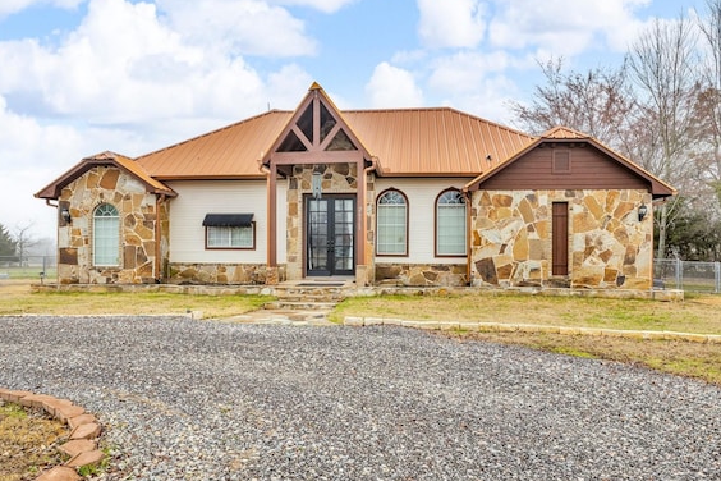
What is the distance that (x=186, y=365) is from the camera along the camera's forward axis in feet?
20.8

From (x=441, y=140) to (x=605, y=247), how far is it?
5.64 meters

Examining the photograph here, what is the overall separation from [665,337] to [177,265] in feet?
41.6

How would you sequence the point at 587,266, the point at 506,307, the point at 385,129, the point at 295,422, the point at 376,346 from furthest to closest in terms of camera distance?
1. the point at 385,129
2. the point at 587,266
3. the point at 506,307
4. the point at 376,346
5. the point at 295,422

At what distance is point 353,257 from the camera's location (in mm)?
15932

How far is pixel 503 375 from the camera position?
6.13 metres

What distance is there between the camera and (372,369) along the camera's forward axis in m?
6.29

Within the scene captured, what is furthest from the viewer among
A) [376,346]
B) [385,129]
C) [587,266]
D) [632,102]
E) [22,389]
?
[632,102]

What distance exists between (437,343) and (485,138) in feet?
34.9

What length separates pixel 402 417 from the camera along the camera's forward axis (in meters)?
4.62

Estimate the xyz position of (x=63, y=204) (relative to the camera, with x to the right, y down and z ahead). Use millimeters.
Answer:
(-8332, -1022, 15757)

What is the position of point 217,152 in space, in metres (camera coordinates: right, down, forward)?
(-4.37, -2.69, 17.27)

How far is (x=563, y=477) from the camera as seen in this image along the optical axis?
11.6 ft

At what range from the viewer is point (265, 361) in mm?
6606

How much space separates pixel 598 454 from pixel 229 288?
1119 cm

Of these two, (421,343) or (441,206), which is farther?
(441,206)

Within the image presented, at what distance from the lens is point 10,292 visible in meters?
16.1

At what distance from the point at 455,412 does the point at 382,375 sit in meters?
1.34

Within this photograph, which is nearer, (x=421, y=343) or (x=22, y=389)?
(x=22, y=389)

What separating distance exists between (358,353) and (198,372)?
2.00 meters

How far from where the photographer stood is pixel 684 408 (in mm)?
5107

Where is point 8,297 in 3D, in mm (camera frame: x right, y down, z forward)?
(-8975, 1449, 14329)

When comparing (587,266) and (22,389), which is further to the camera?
(587,266)
